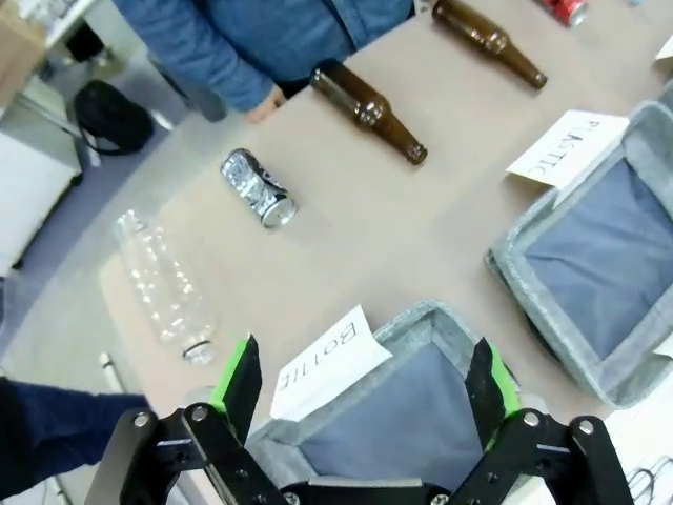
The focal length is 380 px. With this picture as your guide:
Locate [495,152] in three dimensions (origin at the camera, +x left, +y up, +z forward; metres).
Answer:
(-0.199, 0.133, 0.437)

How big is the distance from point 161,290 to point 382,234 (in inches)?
13.13

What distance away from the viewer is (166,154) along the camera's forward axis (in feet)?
6.051

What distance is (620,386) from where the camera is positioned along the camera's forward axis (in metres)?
0.315

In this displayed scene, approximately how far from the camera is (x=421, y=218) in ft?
1.470

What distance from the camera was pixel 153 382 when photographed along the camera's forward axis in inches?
19.89

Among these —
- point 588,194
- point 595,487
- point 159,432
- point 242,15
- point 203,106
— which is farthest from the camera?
point 203,106

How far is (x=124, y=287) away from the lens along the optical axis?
0.551 meters

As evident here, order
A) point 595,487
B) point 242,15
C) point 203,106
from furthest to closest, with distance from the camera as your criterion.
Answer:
point 203,106 > point 242,15 > point 595,487

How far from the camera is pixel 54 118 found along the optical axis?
201.8 cm

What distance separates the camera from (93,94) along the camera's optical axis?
5.157 ft

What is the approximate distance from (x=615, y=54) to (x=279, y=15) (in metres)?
0.518

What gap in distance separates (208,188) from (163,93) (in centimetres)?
188.7

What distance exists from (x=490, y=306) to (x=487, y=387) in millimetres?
317

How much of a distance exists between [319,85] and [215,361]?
399 mm

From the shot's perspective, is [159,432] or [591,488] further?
[159,432]

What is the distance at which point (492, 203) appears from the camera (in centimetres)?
42.8

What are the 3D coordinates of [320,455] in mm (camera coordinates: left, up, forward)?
(20, -238, 421)

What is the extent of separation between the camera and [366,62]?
51.2 cm

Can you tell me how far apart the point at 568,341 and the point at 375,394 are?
0.221 metres

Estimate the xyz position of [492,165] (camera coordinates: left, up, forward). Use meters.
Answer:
(-0.193, 0.114, 0.436)

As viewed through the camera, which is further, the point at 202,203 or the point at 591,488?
the point at 202,203
